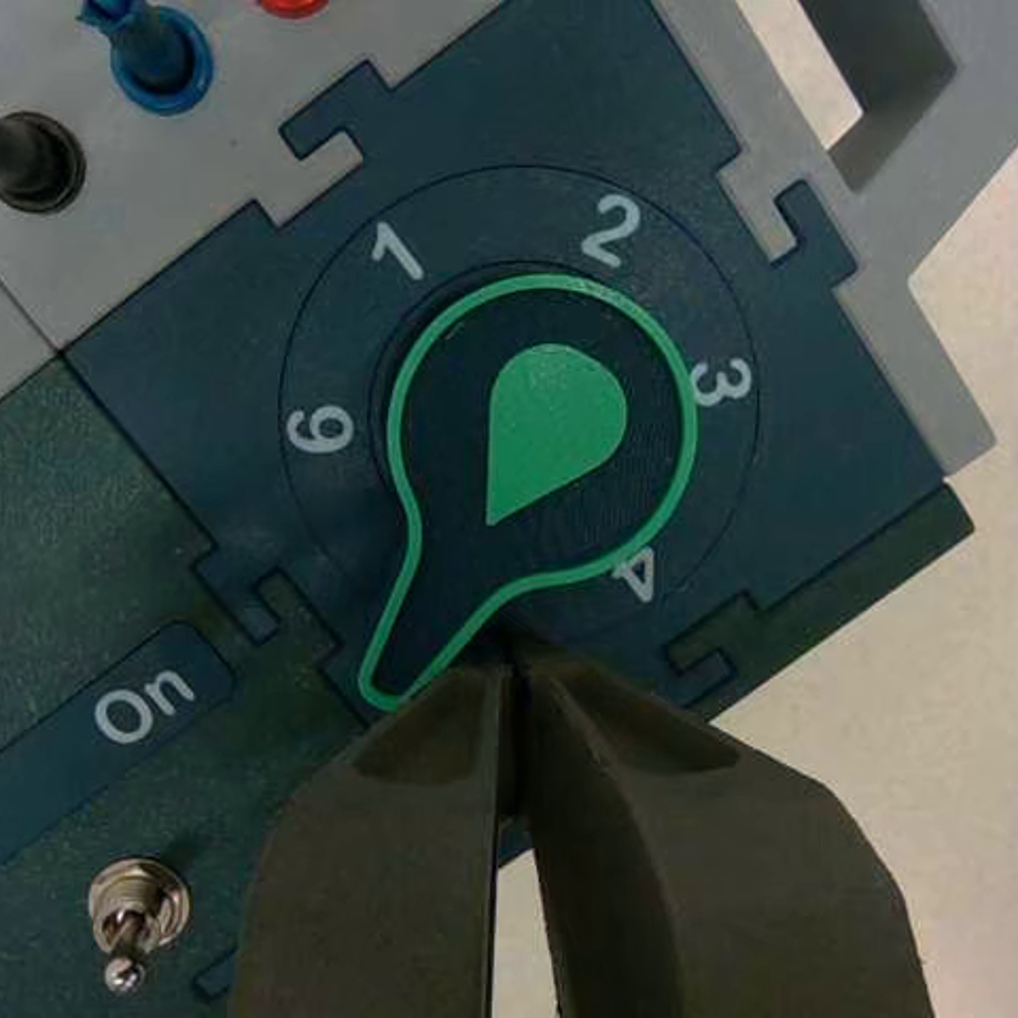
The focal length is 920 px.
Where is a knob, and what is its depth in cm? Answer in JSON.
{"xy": [541, 435], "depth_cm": 12.0}
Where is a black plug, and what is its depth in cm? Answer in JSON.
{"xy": [5, 149], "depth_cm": 11.2}
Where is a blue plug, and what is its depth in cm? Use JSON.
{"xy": [151, 51], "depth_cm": 11.8}
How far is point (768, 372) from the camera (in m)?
0.142
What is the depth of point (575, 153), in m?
0.134
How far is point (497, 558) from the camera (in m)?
0.127
